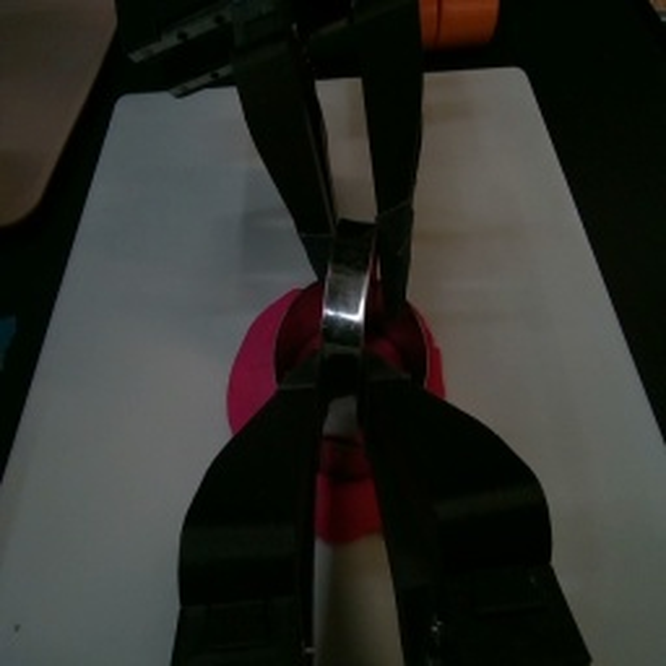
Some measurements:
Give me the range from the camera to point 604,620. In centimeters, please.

14.7cm

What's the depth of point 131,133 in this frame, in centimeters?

24.5cm

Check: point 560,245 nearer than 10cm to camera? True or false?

false

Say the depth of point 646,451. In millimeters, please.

168mm

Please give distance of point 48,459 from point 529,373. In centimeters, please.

21.3cm

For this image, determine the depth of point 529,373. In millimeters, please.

182mm

